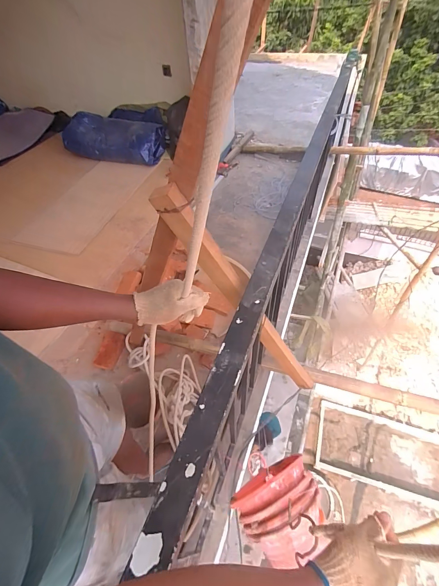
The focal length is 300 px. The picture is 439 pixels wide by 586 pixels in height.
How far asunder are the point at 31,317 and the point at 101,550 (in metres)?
0.38

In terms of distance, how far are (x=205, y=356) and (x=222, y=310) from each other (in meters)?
0.27

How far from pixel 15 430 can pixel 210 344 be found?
1.12 m

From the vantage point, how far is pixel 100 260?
2.03 metres

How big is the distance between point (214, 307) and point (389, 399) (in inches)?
36.44

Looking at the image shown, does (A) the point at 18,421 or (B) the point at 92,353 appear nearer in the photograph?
(A) the point at 18,421

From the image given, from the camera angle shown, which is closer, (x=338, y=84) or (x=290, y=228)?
(x=290, y=228)

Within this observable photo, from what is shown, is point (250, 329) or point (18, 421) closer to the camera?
point (18, 421)

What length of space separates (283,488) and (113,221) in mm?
2006

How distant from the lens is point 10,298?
42.2cm

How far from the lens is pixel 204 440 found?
53.3cm

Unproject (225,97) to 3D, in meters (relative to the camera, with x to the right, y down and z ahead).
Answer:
(0.004, -0.114, 0.168)

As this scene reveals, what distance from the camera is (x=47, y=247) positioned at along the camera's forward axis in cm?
212.1

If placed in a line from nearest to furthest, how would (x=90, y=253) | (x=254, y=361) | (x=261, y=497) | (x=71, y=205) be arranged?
(x=261, y=497) → (x=254, y=361) → (x=90, y=253) → (x=71, y=205)

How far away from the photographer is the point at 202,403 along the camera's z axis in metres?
0.57

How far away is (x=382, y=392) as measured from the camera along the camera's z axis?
3.954 ft

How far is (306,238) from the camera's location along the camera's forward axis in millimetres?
1940

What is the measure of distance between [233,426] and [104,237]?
5.296ft

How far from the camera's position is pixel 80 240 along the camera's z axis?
2.21 meters

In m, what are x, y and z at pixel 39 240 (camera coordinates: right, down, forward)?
(-1.414, -0.417, 2.349)

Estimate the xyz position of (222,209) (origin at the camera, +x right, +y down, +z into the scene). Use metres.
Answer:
(0.028, -0.668, 2.317)

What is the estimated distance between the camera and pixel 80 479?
0.43 metres

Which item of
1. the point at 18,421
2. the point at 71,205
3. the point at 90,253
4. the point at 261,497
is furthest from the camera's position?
the point at 71,205
